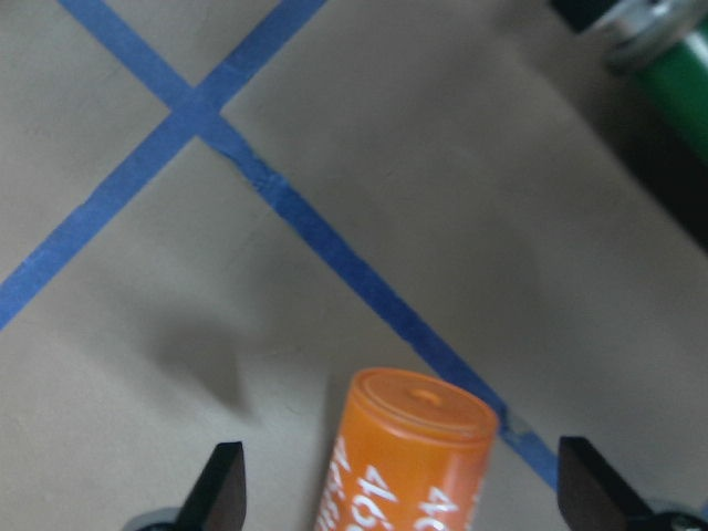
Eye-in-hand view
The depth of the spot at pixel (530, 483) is 19.4cm.
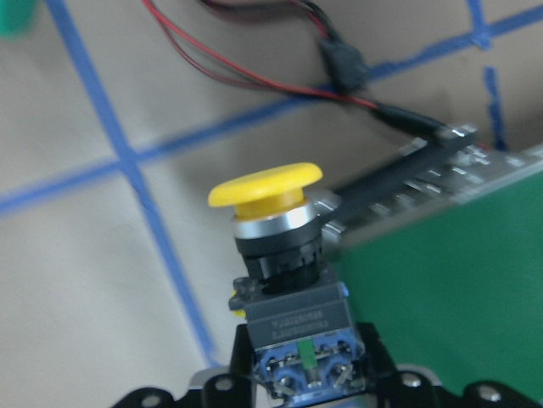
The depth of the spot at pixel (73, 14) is 22.2cm.
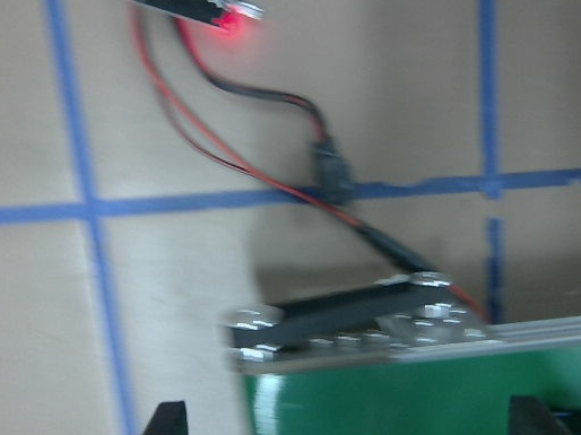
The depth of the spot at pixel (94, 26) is 29.4cm.
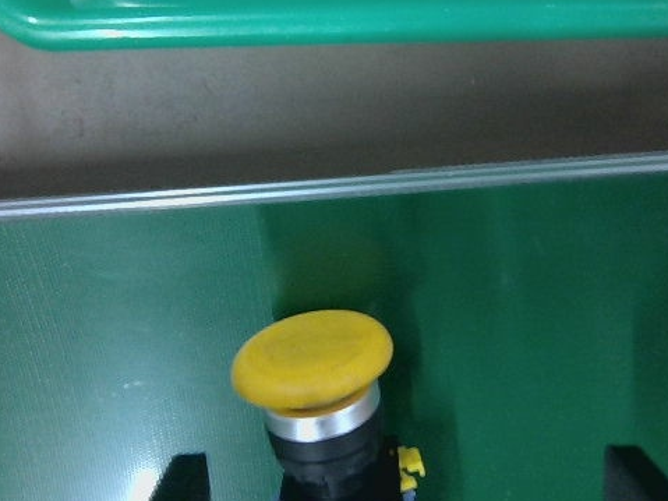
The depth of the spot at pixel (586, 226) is 16.0cm.
